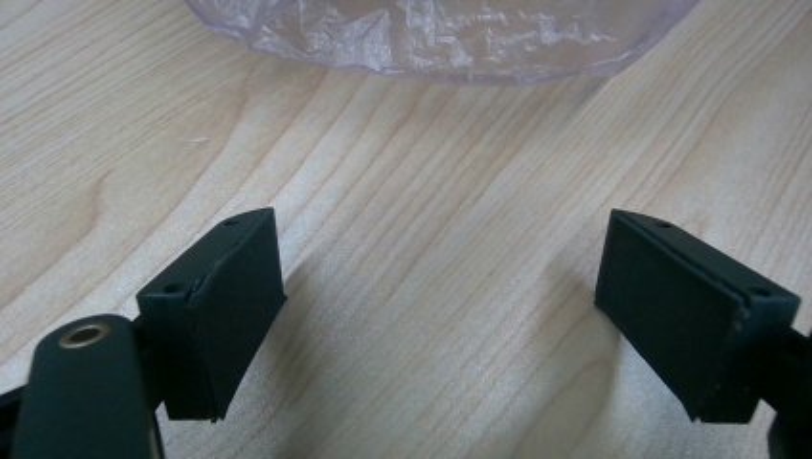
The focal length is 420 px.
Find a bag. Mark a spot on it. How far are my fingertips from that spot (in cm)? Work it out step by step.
Where the fingertips would meet: pixel (441, 257), depth ~ 11.4 cm
Bag: pixel (441, 37), depth ~ 14.4 cm
Ahead = object depth - fingertip depth = 14.4 - 11.4 = 3.0 cm
Right of the fingertips ~ 0.3 cm
Down from the fingertips ~ -7.5 cm
Straight-line distance = sqrt(ahead**2 + right**2 + down**2) = sqrt(3.0**2 + 0.3**2 + (-7.5)**2) = 8.1 cm
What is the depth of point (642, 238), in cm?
7.6
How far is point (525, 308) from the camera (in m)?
0.104
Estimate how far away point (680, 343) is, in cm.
6.9
